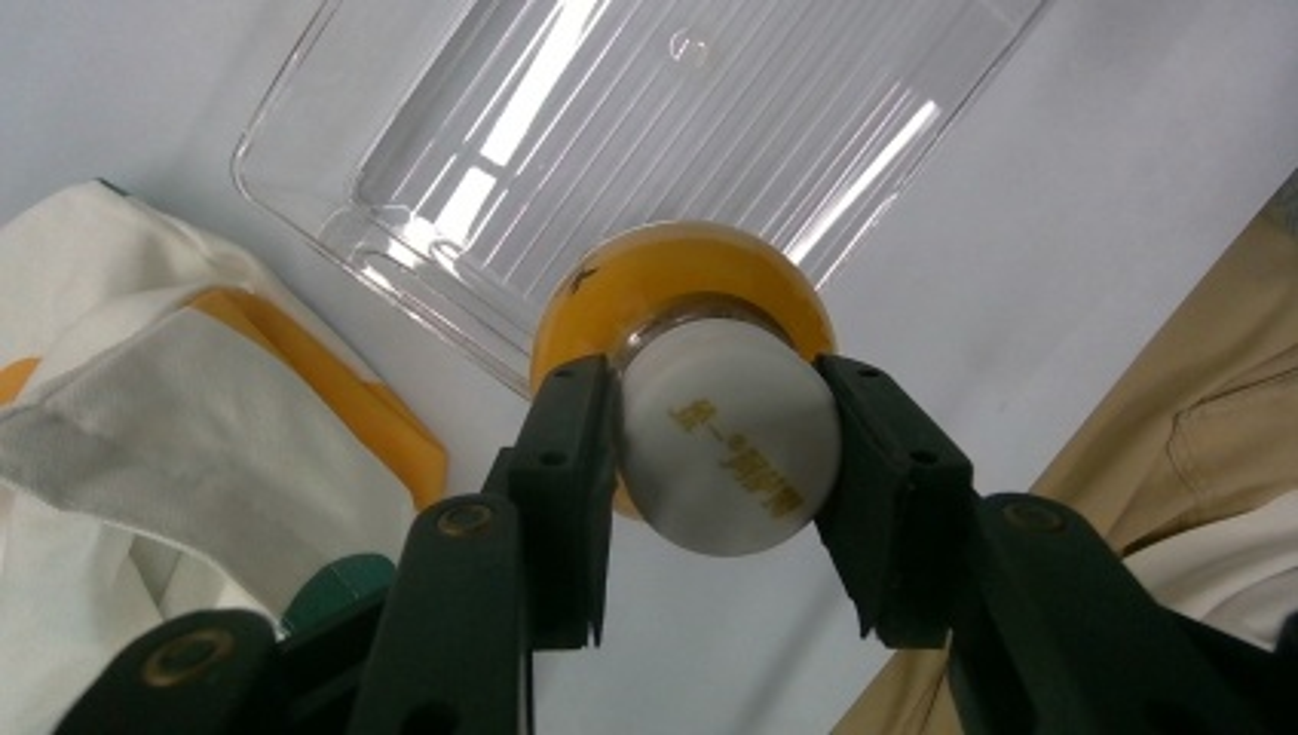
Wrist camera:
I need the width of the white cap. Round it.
Just about 3 cm.
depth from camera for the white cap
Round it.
Depth: 9 cm.
